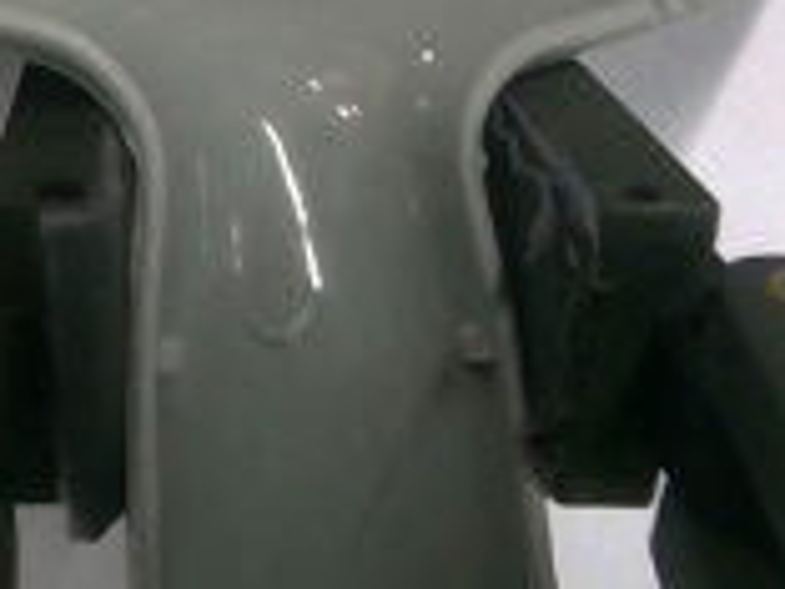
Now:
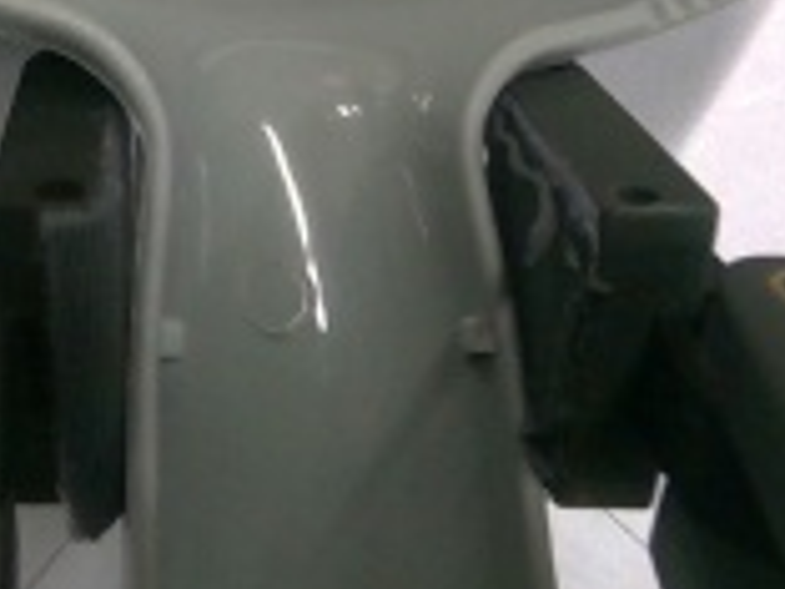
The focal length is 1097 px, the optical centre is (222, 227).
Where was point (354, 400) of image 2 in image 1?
moved
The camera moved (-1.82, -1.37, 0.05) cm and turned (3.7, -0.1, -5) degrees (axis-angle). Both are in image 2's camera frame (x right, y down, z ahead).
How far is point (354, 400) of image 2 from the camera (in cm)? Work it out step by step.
Same point in image 1: it moved, so can't triangulate
Estimated depth ≈ 8.7 cm
